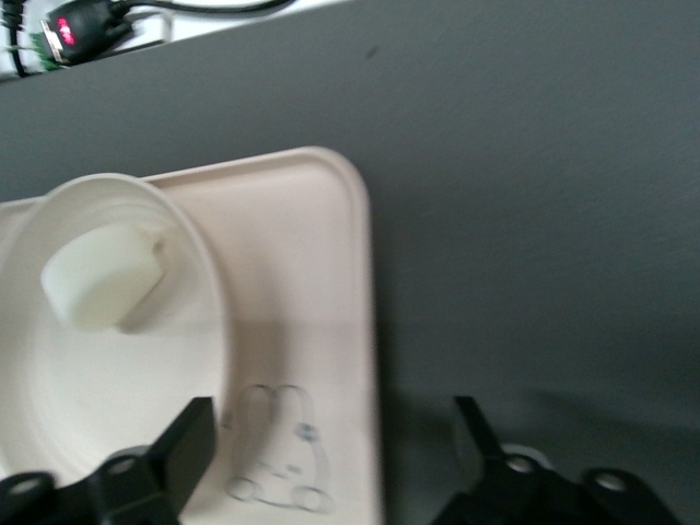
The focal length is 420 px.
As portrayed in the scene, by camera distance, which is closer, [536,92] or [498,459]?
[498,459]

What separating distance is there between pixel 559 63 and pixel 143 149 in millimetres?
232

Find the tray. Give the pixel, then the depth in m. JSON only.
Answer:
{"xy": [317, 252], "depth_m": 0.210}

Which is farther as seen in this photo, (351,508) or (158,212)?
(158,212)

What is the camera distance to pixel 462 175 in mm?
191

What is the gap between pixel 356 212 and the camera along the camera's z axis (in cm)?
20.3

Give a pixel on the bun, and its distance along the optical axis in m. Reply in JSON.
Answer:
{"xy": [105, 279], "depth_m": 0.211}

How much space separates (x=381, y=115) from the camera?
20.7 cm

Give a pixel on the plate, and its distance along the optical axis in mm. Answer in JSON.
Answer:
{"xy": [205, 249], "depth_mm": 230}

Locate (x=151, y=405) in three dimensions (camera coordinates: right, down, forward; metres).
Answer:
(-0.116, 0.081, 0.241)

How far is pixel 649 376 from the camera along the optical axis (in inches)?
6.38

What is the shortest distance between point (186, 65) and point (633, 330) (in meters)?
0.270

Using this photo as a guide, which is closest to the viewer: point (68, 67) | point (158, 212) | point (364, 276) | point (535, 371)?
point (535, 371)

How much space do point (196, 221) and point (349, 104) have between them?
104mm

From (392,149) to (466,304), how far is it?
8.1 cm

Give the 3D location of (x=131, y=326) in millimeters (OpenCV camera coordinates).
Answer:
(-131, 37, 250)

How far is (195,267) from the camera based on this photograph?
9.28 inches

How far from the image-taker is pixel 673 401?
159 millimetres

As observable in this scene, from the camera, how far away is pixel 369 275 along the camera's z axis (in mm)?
201

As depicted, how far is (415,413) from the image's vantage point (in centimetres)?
19.3
